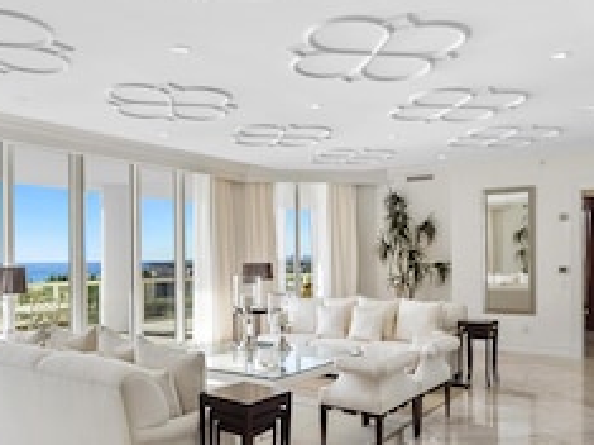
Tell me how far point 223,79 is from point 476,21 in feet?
6.28

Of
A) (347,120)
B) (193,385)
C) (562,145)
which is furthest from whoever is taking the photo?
(562,145)

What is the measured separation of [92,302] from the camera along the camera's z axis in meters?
6.81

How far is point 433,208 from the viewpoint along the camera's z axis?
9.17 metres

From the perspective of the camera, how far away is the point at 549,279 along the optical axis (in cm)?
783

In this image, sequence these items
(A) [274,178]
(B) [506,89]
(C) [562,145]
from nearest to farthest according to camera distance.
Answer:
(B) [506,89] → (C) [562,145] → (A) [274,178]

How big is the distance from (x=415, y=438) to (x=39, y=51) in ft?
12.3

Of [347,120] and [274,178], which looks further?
[274,178]

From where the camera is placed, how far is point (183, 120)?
576 centimetres

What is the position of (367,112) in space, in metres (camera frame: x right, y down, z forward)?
(0.66, -1.01, 5.51)

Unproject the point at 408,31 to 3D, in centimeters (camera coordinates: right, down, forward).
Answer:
(66, -112, 352)

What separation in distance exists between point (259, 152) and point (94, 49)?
402 centimetres

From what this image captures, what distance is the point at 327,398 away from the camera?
4.13m

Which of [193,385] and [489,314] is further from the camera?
[489,314]

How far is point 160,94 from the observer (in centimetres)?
485

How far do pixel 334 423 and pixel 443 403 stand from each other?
1.26m

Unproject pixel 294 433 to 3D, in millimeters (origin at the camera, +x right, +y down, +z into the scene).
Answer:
(-22, 1631, 4277)

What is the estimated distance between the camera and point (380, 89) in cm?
474

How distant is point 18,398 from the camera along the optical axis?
3.14 m

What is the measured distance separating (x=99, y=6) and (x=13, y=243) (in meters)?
3.56

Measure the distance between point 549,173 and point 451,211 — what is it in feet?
5.07

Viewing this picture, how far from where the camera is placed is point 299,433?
429cm
